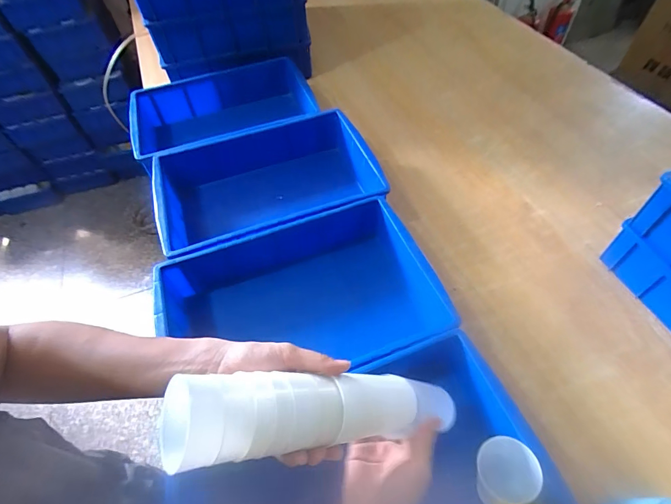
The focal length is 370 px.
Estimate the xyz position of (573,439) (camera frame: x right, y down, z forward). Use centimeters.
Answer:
(32.2, 25.4, 50.5)

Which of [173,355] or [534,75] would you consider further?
[534,75]

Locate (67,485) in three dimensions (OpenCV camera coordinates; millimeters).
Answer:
(-186, 162, 260)

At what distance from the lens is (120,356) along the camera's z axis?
13.36 inches

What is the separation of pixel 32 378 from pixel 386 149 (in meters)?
0.753

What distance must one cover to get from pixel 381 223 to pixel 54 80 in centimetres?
149.0

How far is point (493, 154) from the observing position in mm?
835

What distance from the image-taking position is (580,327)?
23.24 inches

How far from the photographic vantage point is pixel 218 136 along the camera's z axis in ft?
2.533

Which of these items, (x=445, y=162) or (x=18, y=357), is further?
(x=445, y=162)

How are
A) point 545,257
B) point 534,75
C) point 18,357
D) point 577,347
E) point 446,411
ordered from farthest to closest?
point 534,75
point 545,257
point 577,347
point 446,411
point 18,357

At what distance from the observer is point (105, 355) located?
34.1 centimetres

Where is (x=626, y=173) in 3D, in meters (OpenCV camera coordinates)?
(0.582, -0.157, 0.747)

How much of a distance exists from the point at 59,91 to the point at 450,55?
1.461 m

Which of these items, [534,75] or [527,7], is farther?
[527,7]

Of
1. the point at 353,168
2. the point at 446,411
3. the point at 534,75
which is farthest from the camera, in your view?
the point at 534,75

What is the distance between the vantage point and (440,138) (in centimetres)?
85.0

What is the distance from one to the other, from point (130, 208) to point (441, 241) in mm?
1583

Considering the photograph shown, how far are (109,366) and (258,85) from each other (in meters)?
0.791

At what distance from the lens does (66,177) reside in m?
1.727

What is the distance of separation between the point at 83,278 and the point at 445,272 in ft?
4.984

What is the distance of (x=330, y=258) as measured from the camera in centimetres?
69.4

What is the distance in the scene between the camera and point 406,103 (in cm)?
91.6
